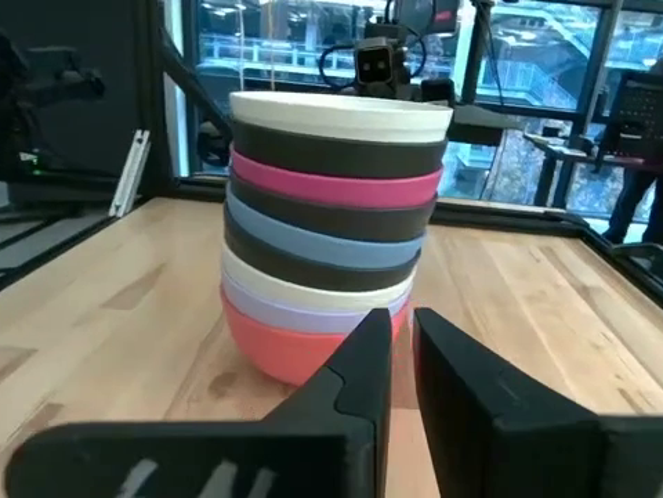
Let me know the depth of the spot at (101, 223). (Unit: meters) Format: JSON
=> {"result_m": 0.649}
If I'm looking through this camera, how far away is the spot at (214, 244)? (Unit: meters) Format: JSON
=> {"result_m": 0.613}
What's the spatial distance between the spot at (101, 223) and the spot at (140, 350)? (Unit: meters) Format: JSON
=> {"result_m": 0.327}
What's the depth of the spot at (140, 350) in this frame? (Unit: meters) Format: JSON
=> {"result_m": 0.391}
